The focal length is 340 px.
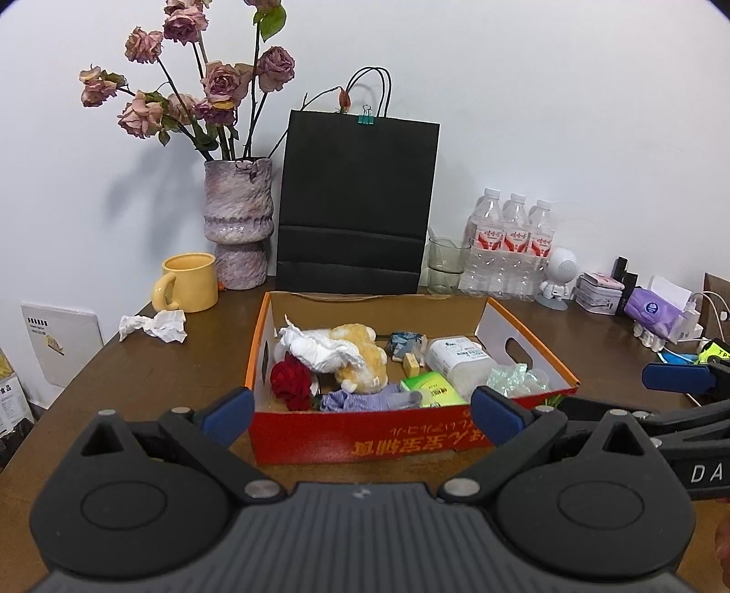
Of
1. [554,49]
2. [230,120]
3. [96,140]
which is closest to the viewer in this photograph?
[230,120]

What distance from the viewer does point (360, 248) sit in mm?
593

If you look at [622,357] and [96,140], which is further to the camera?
[96,140]

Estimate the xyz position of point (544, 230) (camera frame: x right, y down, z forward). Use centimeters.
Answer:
(39.3, -16.3, 65.4)

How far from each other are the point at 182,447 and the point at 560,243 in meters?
0.849

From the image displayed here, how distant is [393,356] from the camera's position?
45.3 centimetres

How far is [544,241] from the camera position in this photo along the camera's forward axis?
653mm

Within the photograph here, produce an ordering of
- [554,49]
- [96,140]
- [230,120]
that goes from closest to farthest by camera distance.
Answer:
[230,120] < [554,49] < [96,140]

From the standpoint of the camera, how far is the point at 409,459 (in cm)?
30.4

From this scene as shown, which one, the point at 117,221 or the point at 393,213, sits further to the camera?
the point at 117,221

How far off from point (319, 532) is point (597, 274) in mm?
917

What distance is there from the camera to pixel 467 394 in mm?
361

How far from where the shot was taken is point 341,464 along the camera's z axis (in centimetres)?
29.2

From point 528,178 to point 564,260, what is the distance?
0.199m

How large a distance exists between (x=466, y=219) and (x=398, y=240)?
20.6 cm

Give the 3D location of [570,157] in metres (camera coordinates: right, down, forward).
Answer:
(0.476, -0.341, 0.626)

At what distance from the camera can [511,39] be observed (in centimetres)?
51.2

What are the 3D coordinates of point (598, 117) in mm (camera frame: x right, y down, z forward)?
(563, -450, 576)

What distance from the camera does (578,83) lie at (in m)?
0.545

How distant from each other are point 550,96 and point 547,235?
0.322 meters

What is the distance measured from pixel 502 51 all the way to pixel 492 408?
74.8 cm

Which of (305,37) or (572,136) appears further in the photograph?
(572,136)

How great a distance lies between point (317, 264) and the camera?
0.599 metres
